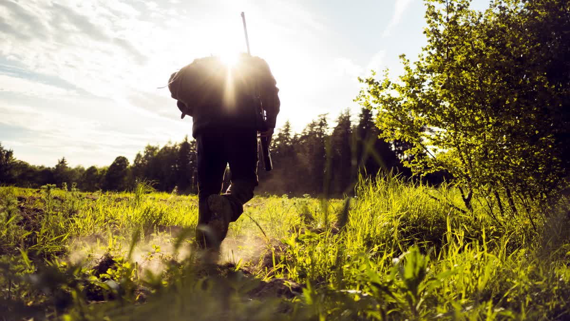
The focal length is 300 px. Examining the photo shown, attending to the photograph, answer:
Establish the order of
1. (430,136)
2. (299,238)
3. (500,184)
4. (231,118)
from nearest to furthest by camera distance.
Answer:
(299,238)
(231,118)
(500,184)
(430,136)

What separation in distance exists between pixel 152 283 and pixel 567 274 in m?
2.19

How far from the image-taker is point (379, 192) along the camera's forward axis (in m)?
3.94

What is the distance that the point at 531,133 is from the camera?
11.0 feet

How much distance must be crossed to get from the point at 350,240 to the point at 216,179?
130cm

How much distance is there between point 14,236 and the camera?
2135 millimetres

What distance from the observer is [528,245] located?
272 cm

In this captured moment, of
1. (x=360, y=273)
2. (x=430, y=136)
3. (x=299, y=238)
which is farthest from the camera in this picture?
(x=430, y=136)

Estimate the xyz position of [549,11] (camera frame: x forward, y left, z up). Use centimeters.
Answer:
(346, -306, 172)

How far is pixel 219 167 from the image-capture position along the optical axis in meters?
2.75

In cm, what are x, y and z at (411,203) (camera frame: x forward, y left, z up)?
(349, -148, -50)

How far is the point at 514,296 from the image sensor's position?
57.5 inches

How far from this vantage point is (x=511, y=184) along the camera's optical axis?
11.0 ft

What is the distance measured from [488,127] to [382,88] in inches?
56.7

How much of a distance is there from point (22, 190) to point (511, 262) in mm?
7767

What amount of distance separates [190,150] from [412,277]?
168 ft

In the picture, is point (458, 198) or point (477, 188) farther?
point (458, 198)

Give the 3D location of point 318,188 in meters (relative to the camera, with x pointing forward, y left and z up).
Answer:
(27.56, -3.09, -2.54)

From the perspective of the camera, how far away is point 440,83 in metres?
3.88

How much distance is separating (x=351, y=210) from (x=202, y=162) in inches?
68.2

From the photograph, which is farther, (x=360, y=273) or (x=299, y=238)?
(x=299, y=238)

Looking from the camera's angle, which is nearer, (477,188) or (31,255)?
(31,255)

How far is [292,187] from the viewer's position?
3212 cm
